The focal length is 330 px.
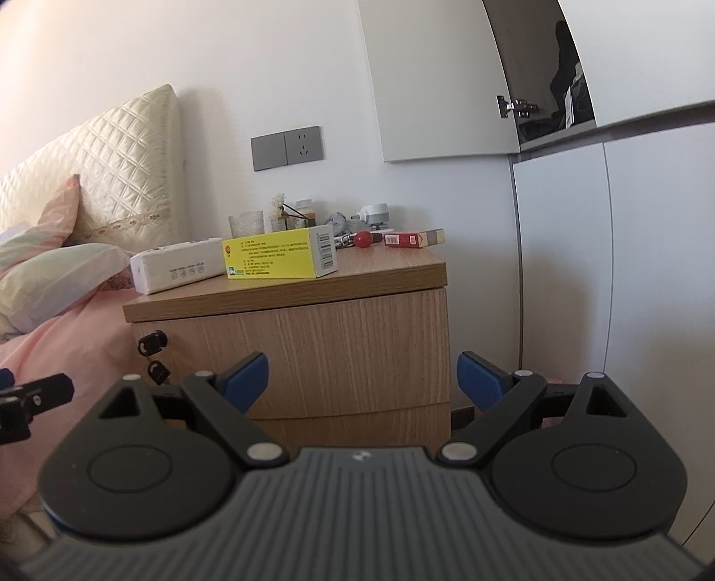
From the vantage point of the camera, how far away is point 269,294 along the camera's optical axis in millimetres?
336

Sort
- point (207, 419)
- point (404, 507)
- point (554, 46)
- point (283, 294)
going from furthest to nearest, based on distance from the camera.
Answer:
point (554, 46) > point (283, 294) > point (207, 419) > point (404, 507)

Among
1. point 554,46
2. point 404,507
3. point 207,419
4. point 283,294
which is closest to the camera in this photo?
point 404,507

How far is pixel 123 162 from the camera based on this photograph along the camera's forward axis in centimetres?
59.6

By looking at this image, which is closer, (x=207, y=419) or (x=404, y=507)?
(x=404, y=507)

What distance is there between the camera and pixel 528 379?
0.087 meters

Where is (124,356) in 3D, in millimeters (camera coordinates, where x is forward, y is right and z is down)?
(403, -366, 123)

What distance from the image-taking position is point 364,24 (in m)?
0.653

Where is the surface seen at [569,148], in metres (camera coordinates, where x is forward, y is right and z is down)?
(0.543, 0.417, -0.259)

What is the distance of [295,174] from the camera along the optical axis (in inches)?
29.58

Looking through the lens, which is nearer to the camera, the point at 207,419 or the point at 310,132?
the point at 207,419

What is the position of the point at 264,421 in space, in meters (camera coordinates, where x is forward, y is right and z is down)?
(0.372, -0.122, 0.179)

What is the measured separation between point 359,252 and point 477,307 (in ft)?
1.515

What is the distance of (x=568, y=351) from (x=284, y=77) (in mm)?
915

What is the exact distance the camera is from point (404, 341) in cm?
34.9

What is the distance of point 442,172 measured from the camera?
2.483 ft

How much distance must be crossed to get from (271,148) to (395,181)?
12.13 inches

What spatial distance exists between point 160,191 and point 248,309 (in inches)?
19.66

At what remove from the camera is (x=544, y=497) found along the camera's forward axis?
3.9 centimetres

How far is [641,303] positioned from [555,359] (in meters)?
0.323

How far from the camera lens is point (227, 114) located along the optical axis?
71.4 centimetres

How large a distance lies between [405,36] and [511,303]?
0.746m

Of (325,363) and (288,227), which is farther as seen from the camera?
(288,227)
